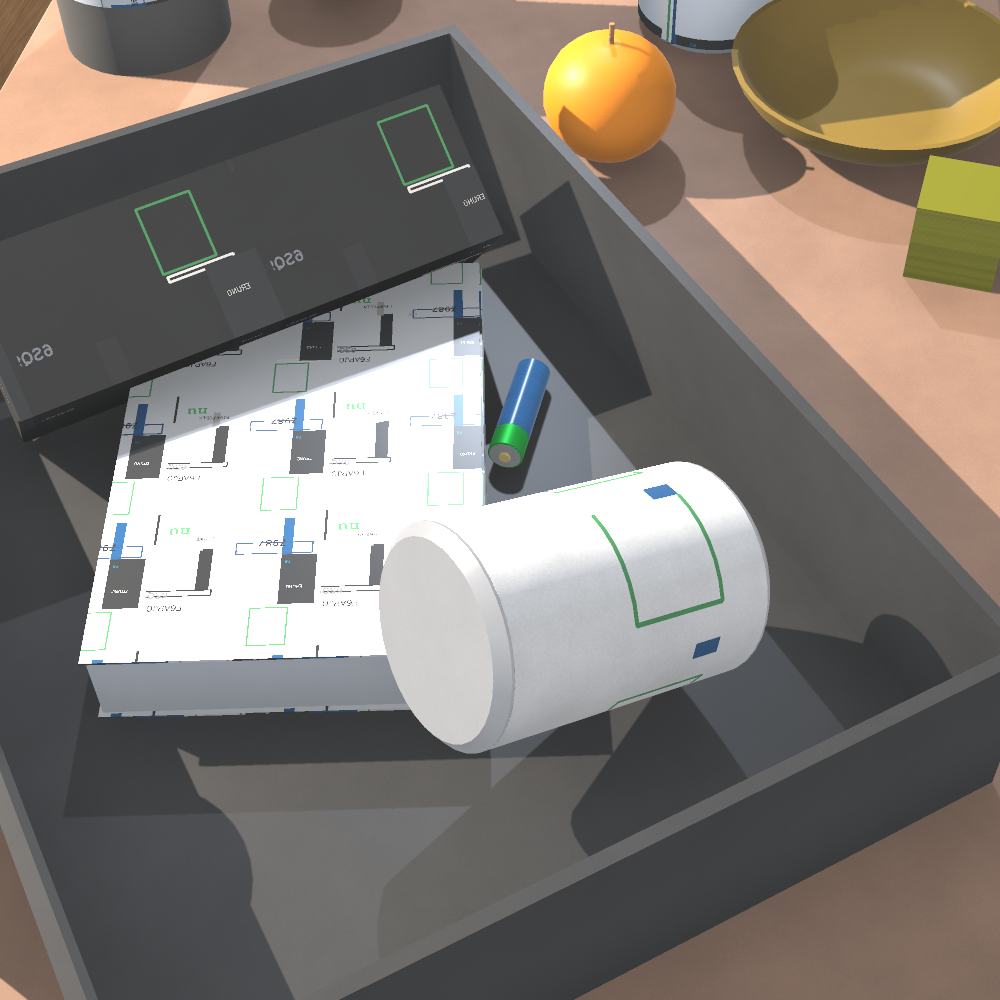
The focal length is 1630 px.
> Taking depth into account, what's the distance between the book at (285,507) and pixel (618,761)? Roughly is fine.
6in
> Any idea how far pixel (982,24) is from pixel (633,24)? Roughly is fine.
7in
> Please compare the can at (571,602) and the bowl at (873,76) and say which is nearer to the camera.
The can
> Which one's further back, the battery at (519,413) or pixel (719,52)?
Pixel (719,52)
